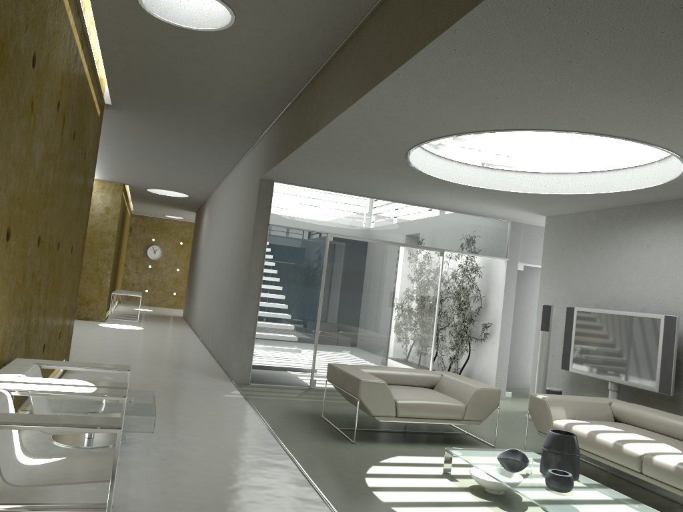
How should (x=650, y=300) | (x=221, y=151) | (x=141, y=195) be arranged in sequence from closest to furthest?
1. (x=650, y=300)
2. (x=221, y=151)
3. (x=141, y=195)

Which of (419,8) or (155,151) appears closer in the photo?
(419,8)

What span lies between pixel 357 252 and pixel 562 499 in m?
4.90

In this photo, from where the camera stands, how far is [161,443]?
4.62 meters

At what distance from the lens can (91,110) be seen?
6.26m

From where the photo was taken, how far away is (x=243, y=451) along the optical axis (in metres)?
4.67

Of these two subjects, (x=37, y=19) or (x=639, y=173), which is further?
(x=639, y=173)

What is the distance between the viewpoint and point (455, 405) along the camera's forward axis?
18.4 feet

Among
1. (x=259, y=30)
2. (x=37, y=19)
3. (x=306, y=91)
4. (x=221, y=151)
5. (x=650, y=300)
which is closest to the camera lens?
(x=37, y=19)

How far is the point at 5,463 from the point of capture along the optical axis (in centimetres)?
260

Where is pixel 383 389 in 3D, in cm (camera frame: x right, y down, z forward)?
(38, 121, 537)

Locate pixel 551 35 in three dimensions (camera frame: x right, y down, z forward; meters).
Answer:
(1.03, -1.08, 2.90)

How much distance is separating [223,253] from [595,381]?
6.39m

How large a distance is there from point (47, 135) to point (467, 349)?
7.12 metres

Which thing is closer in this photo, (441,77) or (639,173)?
(441,77)

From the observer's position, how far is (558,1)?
258cm

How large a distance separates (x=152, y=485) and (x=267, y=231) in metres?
4.51

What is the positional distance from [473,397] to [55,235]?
4.03 meters

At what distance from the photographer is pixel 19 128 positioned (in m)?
3.25

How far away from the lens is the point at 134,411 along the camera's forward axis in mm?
4323

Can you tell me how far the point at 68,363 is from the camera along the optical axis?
3.90 meters

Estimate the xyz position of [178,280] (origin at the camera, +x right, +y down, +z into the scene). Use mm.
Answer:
(-6079, 908, 22050)

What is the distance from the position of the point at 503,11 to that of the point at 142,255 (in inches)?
811
